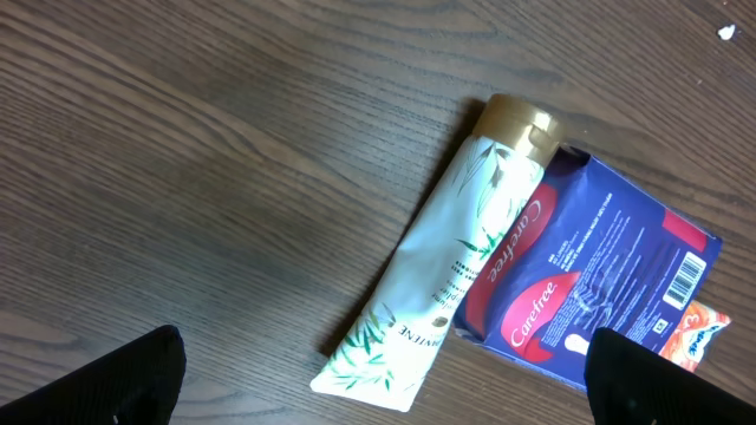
Question: In the tool frame, what's the up-or-down component of the offset to the tube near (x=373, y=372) from the tool axis? A rough figure will do.
Answer: Down 12 cm.

Question: How far is it, along the gripper's heading, from the fingertips to the tube? A rough figure will do.
Answer: 10 cm.

